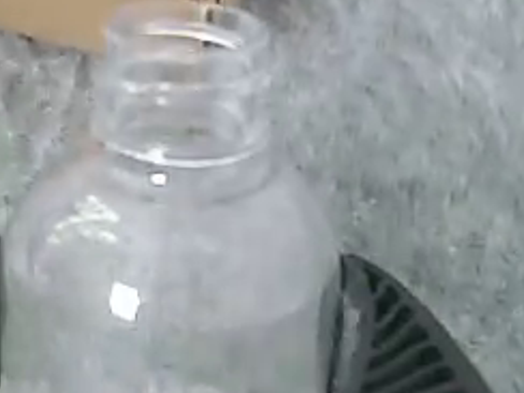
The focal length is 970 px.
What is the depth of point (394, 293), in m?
0.123
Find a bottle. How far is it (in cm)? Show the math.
Location: (172, 258)
Edge pixels: (3, 317), (319, 325)
Size in the image = sqrt((319 - 3)^2 + (325 - 317)^2) = 316 px
True size ≈ 4.1 cm
Depth = focal length * true size / size in the image = 970 * 4.1 / 316 = 12.6 cm
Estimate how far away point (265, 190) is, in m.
0.131
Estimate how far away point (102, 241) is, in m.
0.123
